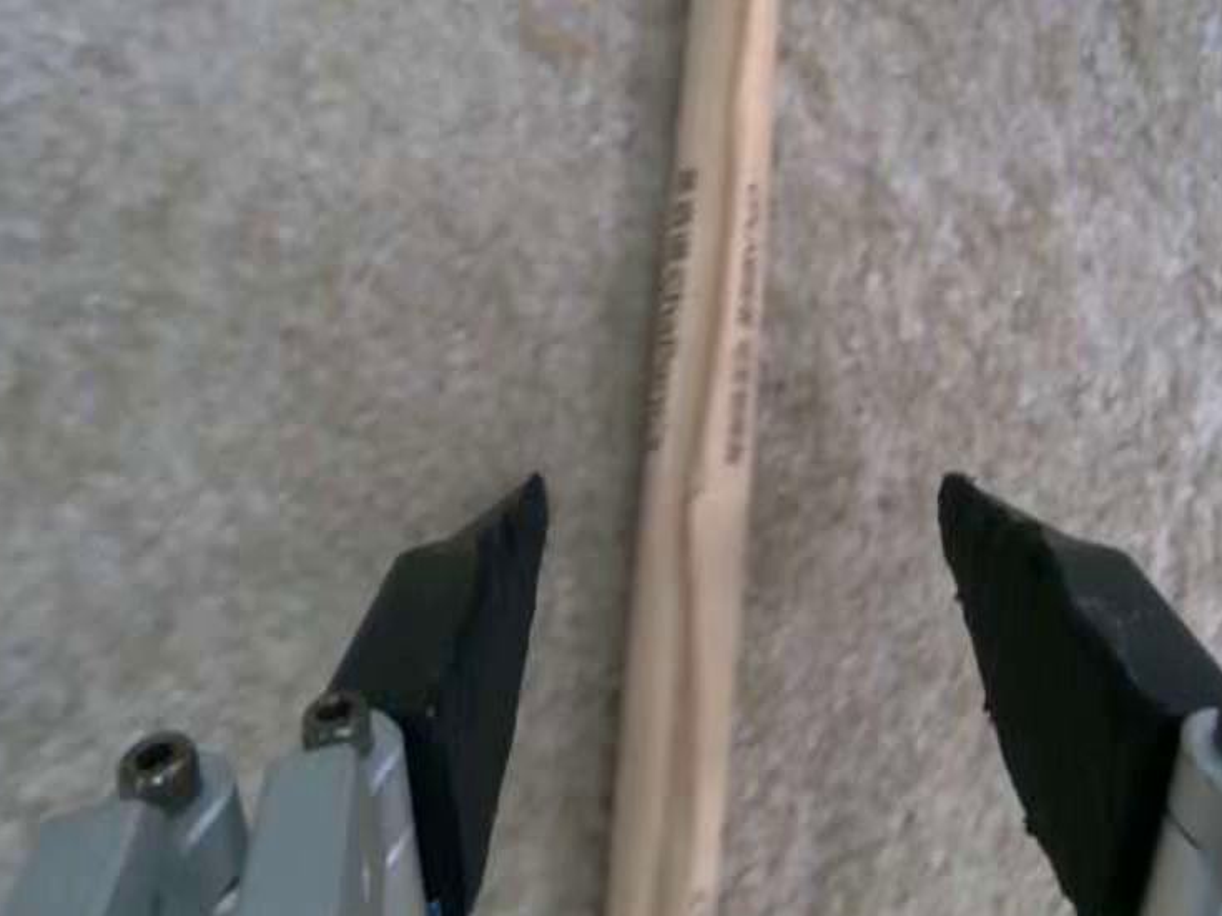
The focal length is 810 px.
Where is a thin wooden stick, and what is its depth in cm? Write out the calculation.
Pixel: (697, 577)
Opposite edges: (640, 501), (749, 510)
Span in pixels = sqrt((749 - 640)**2 + (510 - 501)**2) = 109 px
Real span ~ 1.7 cm
Depth = focal length * real span / span in pixels = 810 * 1.7 / 109 = 12.6 cm
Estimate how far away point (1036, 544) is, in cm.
10.2
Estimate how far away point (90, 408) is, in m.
0.114
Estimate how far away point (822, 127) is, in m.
0.143
